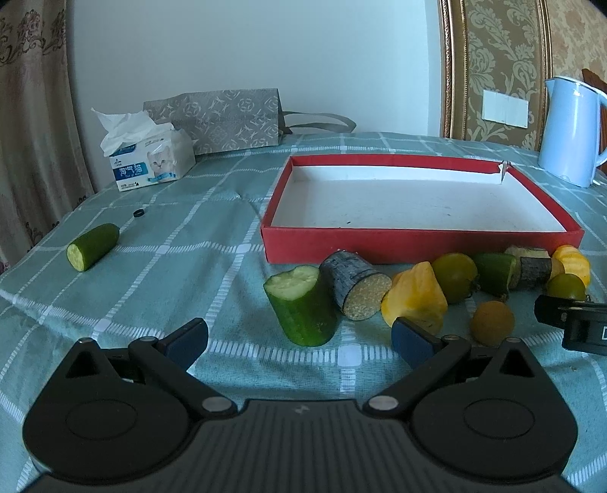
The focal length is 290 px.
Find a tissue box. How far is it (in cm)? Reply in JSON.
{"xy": [150, 163], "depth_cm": 40.5}
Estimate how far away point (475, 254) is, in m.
0.186
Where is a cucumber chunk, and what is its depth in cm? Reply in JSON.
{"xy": [304, 307], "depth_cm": 14.7}
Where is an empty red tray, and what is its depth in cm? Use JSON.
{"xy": [417, 243], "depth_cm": 19.8}
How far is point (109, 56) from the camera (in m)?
0.633
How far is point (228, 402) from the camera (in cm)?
6.1
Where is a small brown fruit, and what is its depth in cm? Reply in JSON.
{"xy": [492, 322], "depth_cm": 13.5}
